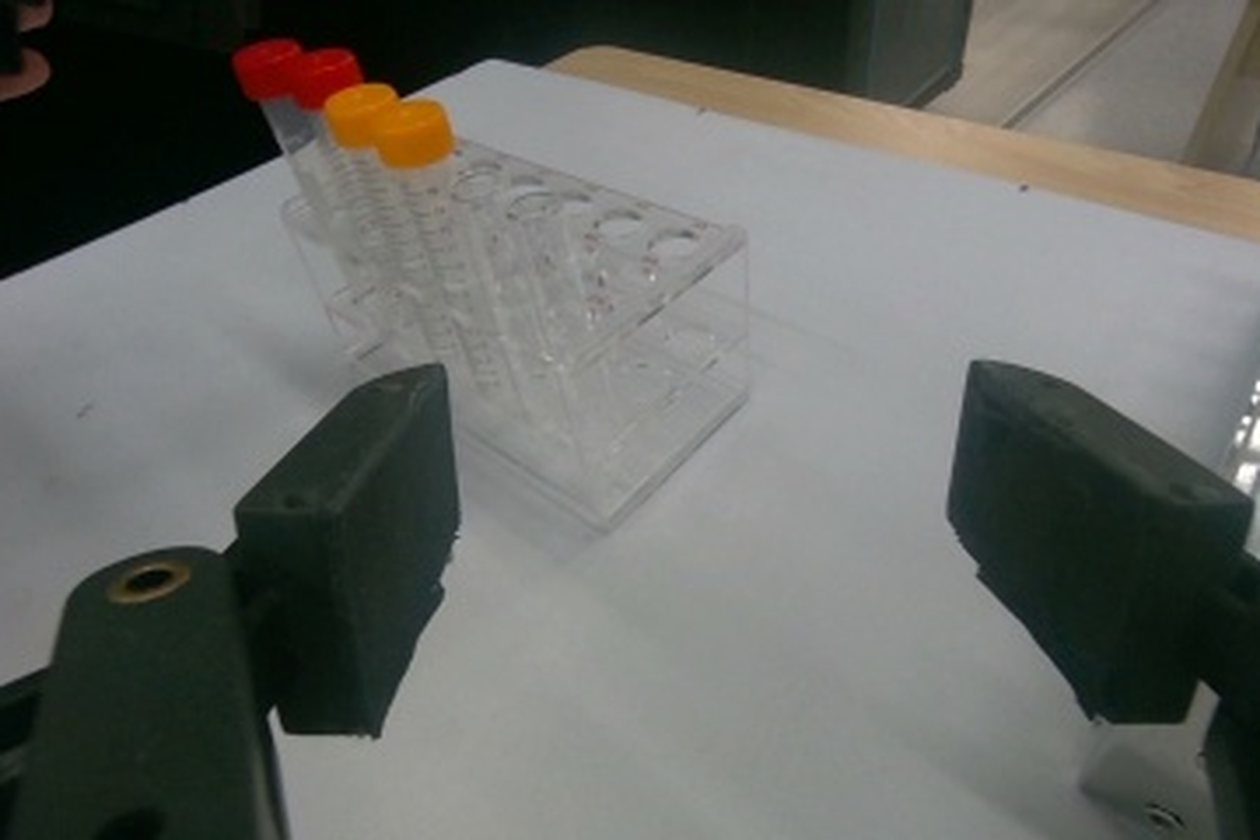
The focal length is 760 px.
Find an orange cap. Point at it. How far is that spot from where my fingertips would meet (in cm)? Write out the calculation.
Where the fingertips would meet: pixel (710, 464), depth ≈ 11.2 cm
Orange cap: pixel (411, 131), depth ≈ 19.9 cm
Forward = object depth - fingertip depth = 19.9 - 11.2 = 8.7 cm
Right of the fingertips ≈ -7.2 cm
Down from the fingertips ≈ -8.2 cm
Distance = √(forward² + right² + down²) = √(8.7² + (-7.2)² + (-8.2)²) = 14.0 cm
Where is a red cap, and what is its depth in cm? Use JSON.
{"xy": [260, 61], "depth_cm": 23.1}
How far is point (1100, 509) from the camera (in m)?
0.077
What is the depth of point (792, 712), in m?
0.201
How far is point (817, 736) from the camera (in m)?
0.196
